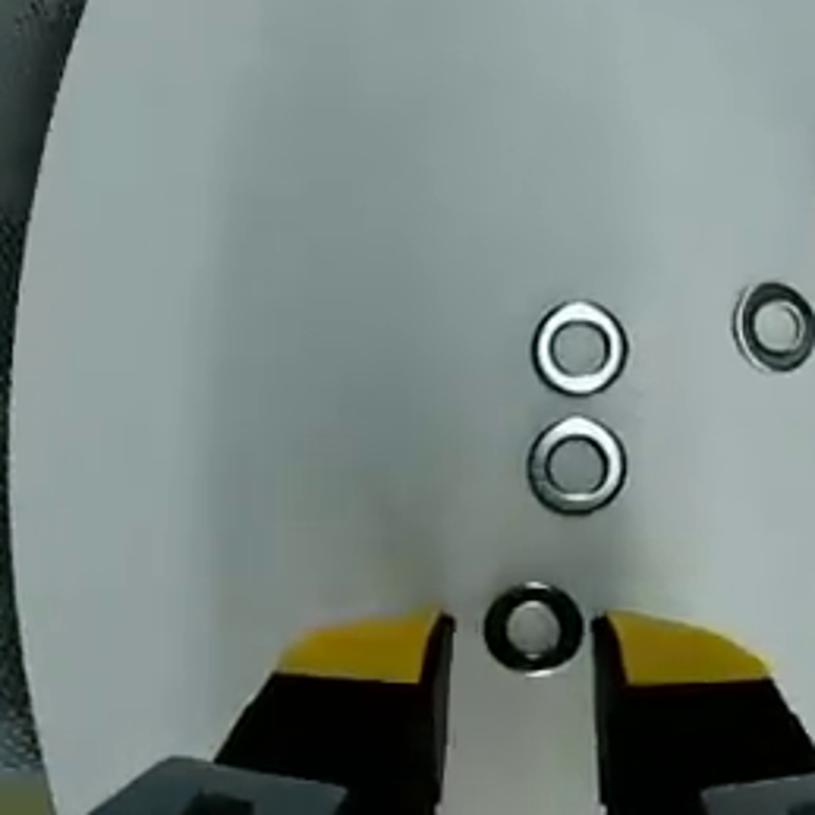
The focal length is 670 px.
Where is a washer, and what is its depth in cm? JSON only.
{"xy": [583, 313], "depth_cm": 13.8}
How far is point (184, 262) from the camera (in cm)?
14.3
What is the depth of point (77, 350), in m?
0.14
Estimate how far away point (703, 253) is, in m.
0.14
